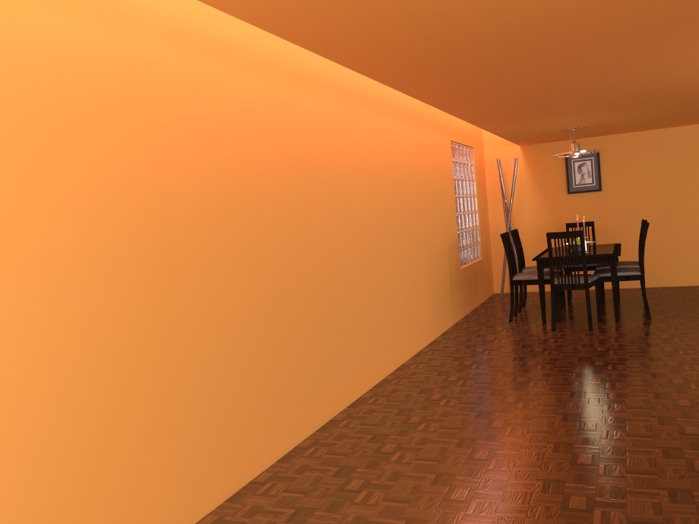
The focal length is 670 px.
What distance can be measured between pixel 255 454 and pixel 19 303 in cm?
138

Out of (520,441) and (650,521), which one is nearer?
(650,521)

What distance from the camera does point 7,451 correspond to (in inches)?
68.1

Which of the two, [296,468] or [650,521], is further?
[296,468]

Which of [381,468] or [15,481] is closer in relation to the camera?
[15,481]

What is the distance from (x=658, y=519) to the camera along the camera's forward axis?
7.23ft

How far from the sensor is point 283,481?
2.78 meters

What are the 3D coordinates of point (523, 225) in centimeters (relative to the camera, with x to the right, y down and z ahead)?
(204, -43, 795)

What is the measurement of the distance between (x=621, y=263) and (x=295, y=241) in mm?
4077

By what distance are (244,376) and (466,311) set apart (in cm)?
419

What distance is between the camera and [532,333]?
549 cm

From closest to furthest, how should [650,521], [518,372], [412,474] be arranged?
[650,521] < [412,474] < [518,372]

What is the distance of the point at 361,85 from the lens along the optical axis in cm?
431

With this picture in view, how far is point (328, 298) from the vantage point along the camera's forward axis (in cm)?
365

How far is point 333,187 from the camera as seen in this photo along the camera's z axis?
3808mm

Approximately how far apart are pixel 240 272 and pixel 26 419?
118 centimetres

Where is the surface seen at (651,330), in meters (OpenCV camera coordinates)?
(2.30, 0.52, 5.18)

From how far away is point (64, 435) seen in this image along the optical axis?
191cm

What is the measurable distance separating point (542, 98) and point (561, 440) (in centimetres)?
231

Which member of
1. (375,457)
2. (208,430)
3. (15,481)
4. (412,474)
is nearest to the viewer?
(15,481)

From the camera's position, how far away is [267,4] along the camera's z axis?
200 cm

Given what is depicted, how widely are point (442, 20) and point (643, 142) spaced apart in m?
5.83

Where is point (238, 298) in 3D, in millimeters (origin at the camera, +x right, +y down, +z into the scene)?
(-463, 154, 2810)
